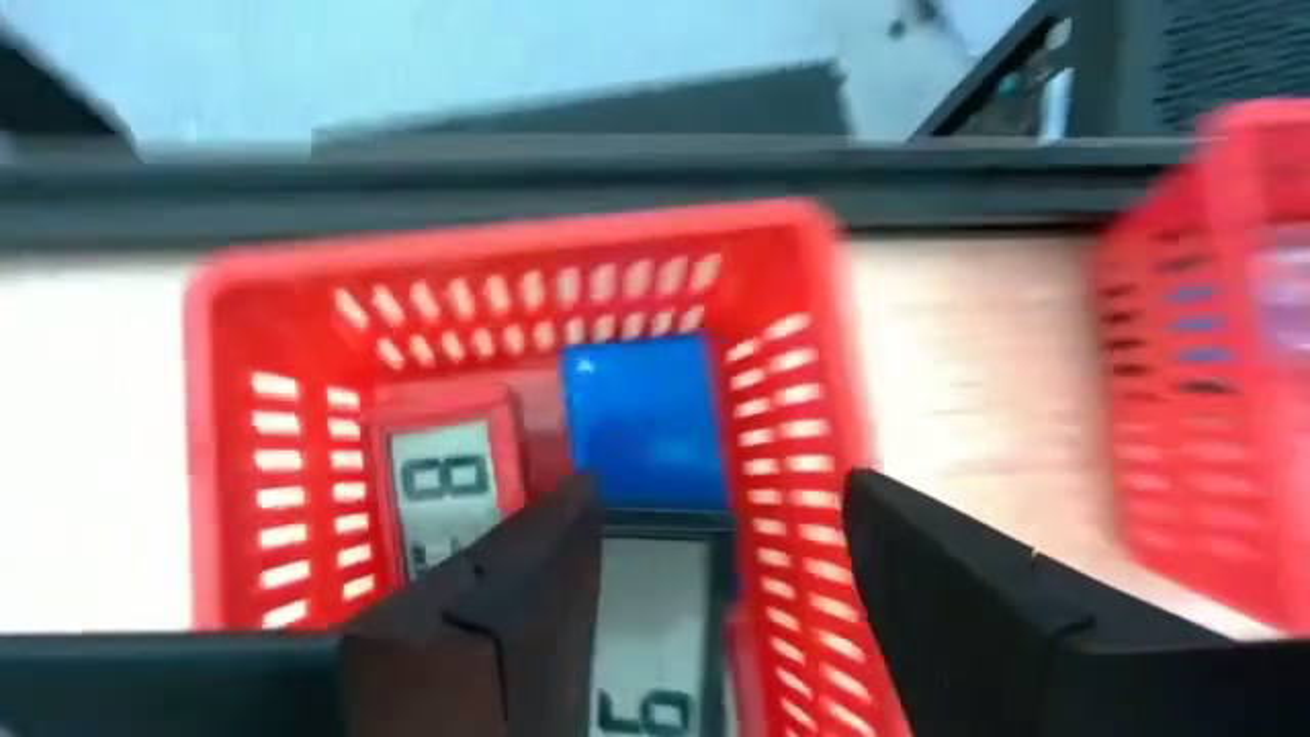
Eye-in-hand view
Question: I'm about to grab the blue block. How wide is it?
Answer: Roughly 33 millimetres.

